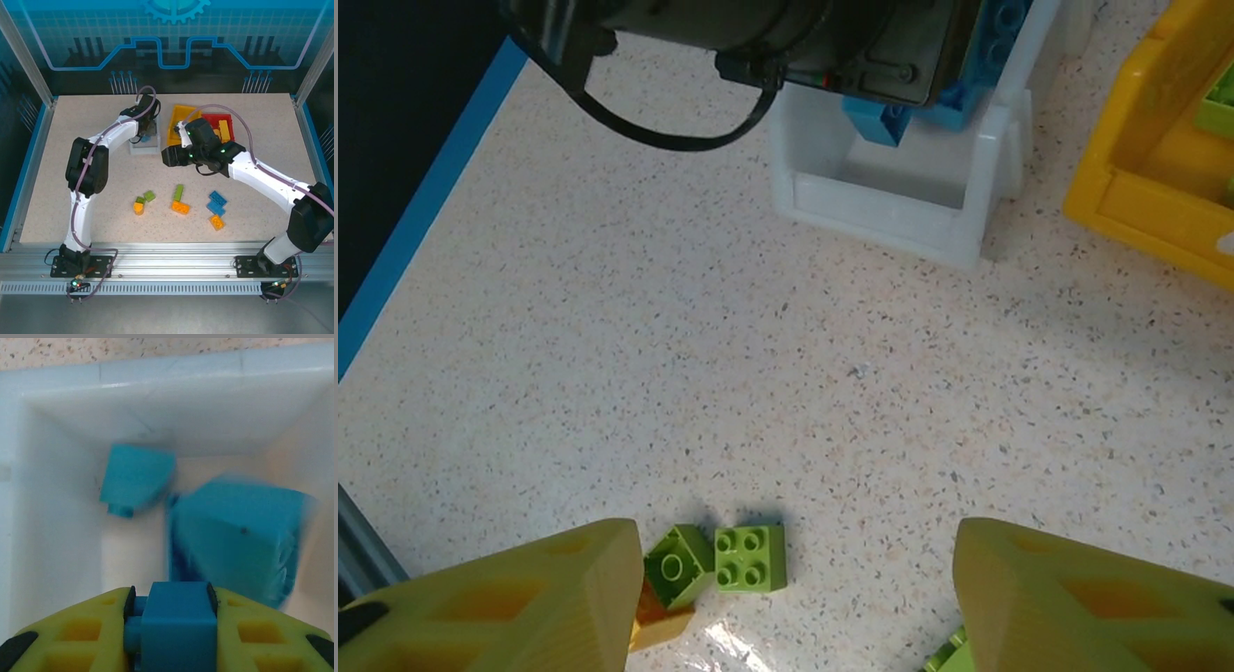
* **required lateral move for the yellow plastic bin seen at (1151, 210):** Right.
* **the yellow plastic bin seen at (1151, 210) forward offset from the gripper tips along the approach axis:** 157 millimeters.
